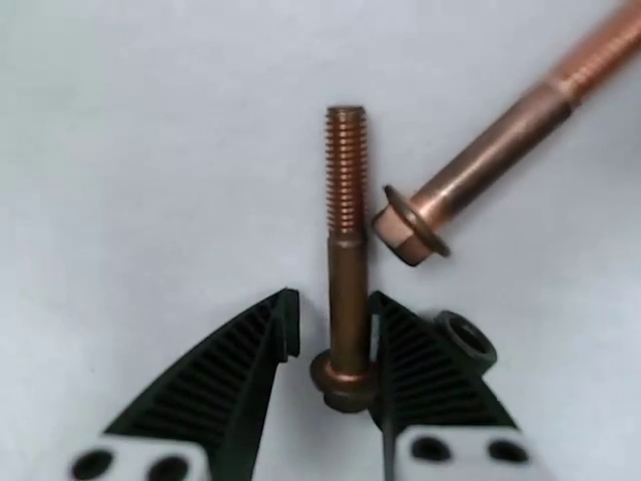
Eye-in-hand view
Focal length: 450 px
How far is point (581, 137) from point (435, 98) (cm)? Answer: 3.4 cm
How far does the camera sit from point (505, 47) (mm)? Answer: 93 mm
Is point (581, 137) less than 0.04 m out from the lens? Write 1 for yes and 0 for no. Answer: 0
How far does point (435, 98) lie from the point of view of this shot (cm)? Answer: 9.7 cm
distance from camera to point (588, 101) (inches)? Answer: 3.8 in
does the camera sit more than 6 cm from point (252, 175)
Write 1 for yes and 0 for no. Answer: 1
